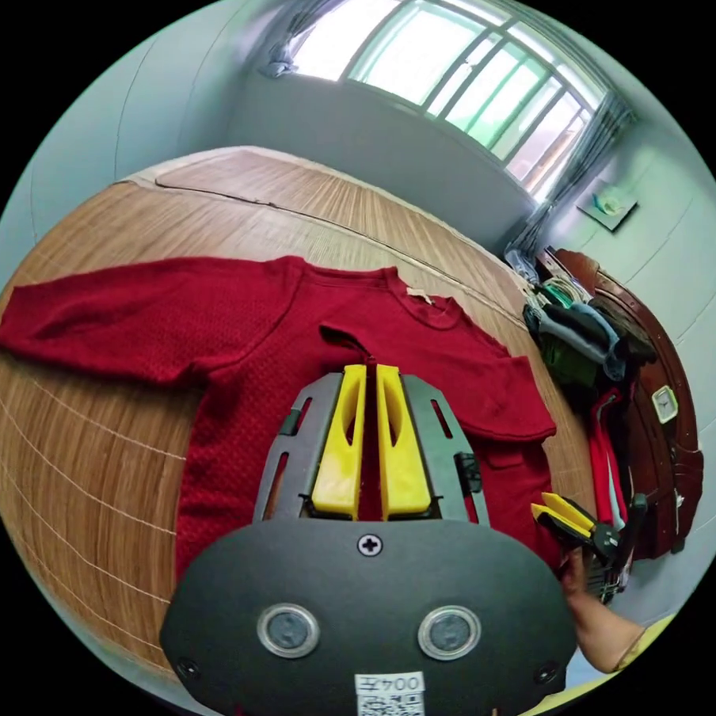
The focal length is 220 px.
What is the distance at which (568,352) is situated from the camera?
54.9 cm

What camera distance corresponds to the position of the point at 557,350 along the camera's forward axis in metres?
0.568

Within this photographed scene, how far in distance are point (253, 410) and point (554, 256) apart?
88.16 inches

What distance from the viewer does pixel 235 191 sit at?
46.3 centimetres

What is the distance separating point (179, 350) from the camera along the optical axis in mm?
194

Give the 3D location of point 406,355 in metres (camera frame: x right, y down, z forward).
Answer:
(0.071, -0.005, 0.325)

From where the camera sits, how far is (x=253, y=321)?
25.3 cm

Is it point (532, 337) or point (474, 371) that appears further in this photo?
point (532, 337)

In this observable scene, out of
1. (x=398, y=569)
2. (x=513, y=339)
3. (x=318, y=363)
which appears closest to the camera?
(x=398, y=569)

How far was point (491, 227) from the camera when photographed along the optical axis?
61.30 inches

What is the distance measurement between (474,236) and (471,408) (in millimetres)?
1906

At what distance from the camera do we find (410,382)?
107 mm

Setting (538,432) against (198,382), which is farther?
(538,432)

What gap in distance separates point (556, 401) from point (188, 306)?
872mm

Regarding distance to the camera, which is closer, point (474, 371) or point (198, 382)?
point (198, 382)

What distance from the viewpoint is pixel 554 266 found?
4.090 ft

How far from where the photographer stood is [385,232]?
0.613m

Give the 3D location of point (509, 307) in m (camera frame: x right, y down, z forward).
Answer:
(0.576, -0.202, 0.734)

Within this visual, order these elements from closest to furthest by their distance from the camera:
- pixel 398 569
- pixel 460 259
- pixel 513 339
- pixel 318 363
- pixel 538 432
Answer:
1. pixel 398 569
2. pixel 318 363
3. pixel 538 432
4. pixel 513 339
5. pixel 460 259

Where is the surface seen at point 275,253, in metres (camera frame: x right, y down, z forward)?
(-0.144, -0.180, 0.355)

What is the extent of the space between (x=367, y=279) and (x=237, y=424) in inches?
12.18

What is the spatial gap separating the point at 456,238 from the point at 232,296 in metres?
1.165

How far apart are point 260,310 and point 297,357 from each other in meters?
0.081
